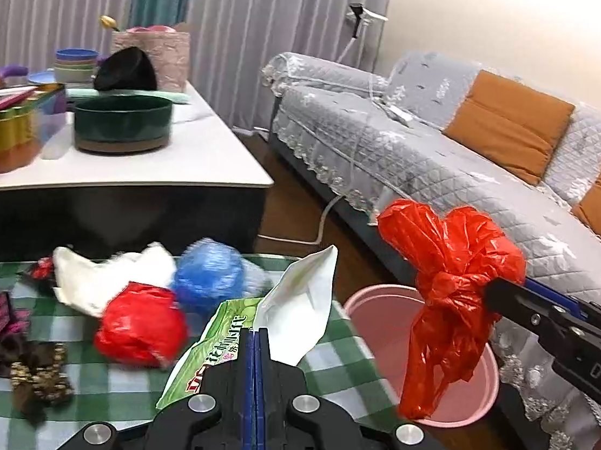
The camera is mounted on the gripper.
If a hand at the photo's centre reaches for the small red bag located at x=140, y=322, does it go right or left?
Left.

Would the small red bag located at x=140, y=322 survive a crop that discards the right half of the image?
Yes.

